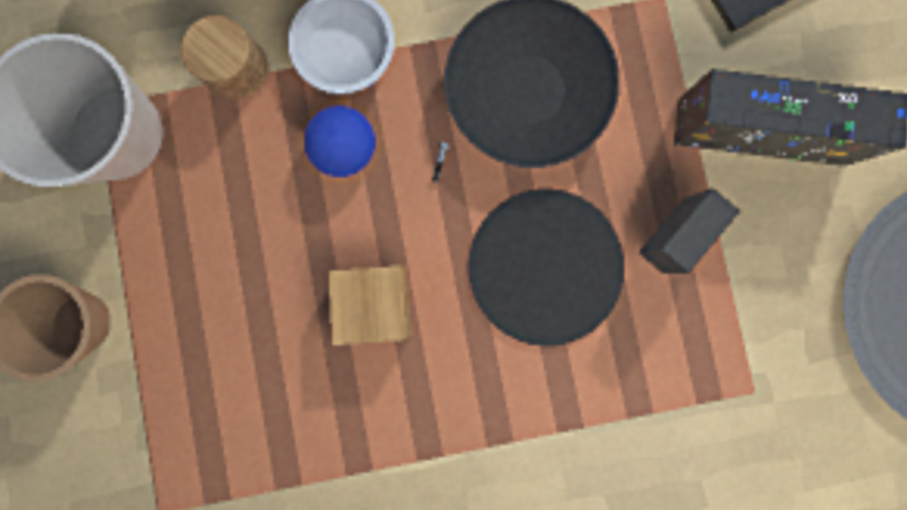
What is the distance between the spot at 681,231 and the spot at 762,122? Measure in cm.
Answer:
6.7
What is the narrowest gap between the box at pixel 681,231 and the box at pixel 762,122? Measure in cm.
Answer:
3.0
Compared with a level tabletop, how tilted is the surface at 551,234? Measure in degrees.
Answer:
0
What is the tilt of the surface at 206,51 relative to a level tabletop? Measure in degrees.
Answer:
0
